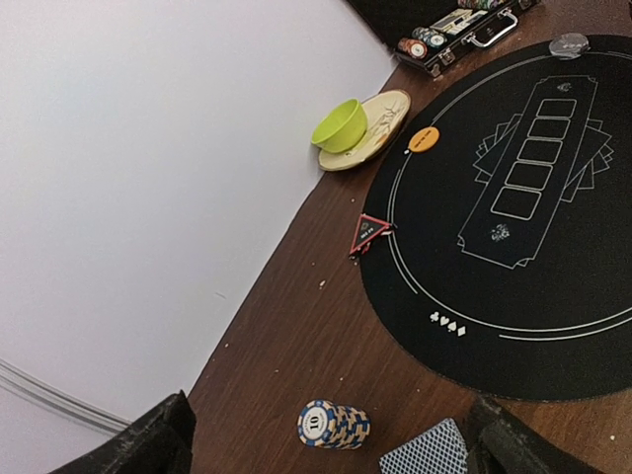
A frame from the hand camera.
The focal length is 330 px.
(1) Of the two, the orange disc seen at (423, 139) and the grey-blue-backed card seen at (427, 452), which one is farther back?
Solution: The orange disc.
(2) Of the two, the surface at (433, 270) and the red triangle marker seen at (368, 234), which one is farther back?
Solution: The red triangle marker seen at (368, 234).
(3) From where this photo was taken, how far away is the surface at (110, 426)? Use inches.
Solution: Roughly 17.2 in.
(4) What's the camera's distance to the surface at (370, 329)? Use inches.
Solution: Roughly 13.1 in.
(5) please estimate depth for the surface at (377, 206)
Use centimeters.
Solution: Roughly 43.6 cm.
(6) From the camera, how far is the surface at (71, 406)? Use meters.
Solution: Roughly 0.400 m.
